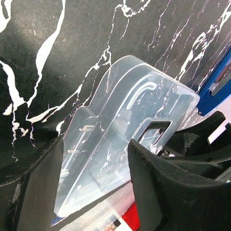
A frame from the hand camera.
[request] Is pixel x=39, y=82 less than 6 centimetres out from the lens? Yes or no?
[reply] No.
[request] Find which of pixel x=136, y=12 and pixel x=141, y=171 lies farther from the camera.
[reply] Pixel x=136, y=12.
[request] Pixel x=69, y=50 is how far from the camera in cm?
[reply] 10.3 centimetres.
